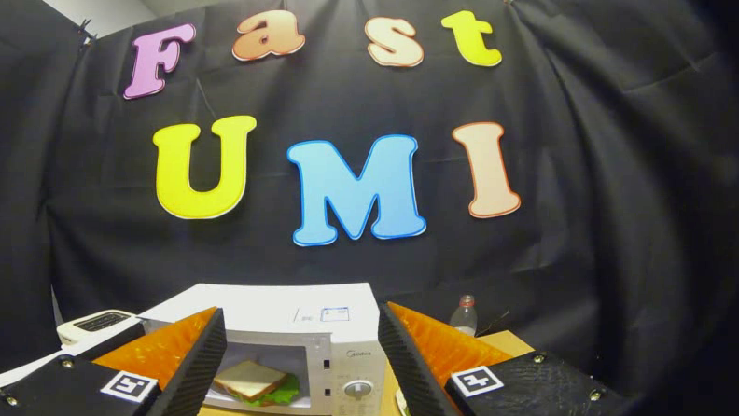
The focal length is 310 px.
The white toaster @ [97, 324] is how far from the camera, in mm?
Approximately 404 mm.

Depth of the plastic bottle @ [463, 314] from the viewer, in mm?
Approximately 577 mm.

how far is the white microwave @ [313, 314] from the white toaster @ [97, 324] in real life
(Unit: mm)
Approximately 489 mm.

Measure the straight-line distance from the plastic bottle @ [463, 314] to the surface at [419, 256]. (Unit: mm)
Approximately 237 mm.

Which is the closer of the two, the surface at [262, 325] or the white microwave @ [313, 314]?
The surface at [262, 325].

